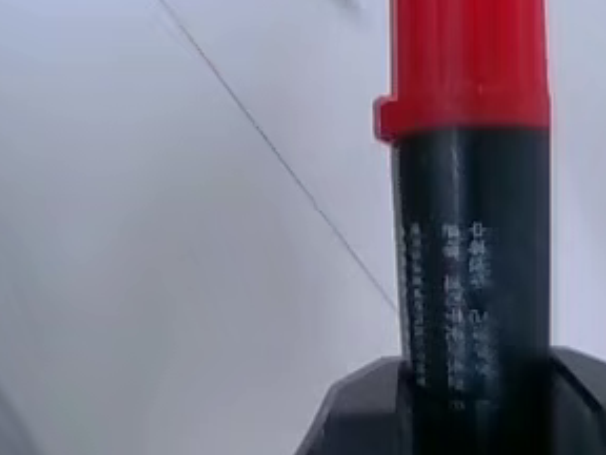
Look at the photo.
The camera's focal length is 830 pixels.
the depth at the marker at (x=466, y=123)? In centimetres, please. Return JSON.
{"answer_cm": 8.7}
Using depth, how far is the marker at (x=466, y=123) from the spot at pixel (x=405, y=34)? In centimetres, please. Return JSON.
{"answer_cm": 1.3}
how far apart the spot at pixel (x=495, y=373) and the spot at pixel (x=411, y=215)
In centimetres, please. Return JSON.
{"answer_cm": 2.0}
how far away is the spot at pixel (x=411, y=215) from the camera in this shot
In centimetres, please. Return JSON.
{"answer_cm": 9.2}
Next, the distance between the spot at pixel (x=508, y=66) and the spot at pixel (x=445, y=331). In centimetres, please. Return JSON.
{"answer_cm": 2.9}
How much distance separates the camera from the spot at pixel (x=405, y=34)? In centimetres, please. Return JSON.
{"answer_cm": 9.2}
